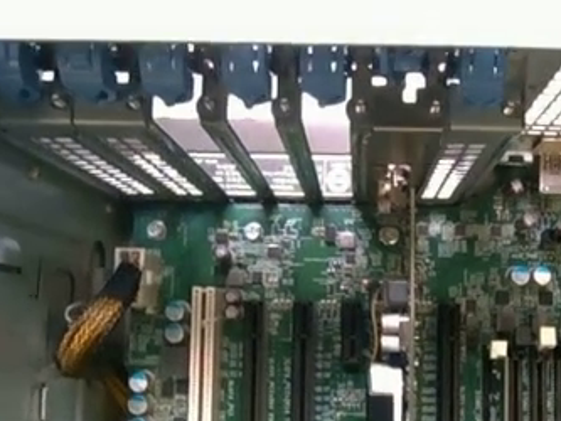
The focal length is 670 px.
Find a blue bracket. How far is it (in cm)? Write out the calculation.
Position in the image: (164, 61)
Edges: (140, 74), (191, 74)
Apparent span = 191 - 140 = 51 px
Physical span: about 1.2 cm
Distance = focal length * physical span / apparent span = 670 * 1.2 / 51 = 15.8 cm
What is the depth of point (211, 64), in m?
0.179
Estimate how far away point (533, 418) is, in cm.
28.1
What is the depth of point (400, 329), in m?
0.220
